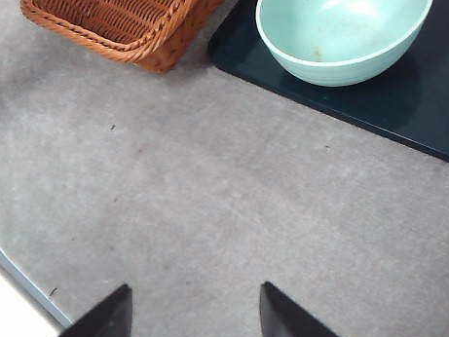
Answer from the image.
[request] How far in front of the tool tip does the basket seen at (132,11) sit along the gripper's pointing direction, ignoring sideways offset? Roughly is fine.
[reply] Roughly 39 centimeters ahead of the tips.
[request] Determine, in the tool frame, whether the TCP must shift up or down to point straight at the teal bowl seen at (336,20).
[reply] It's up in the gripper's frame.
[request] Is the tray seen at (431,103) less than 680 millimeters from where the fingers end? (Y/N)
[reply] Y
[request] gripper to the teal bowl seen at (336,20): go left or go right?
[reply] Right, I think.
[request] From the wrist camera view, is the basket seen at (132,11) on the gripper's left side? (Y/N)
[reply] Y
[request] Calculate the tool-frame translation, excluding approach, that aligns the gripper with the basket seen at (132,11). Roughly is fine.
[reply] Go 6 centimeters to the left and 8 centimeters up.
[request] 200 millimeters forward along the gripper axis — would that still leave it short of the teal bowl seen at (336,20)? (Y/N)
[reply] Y
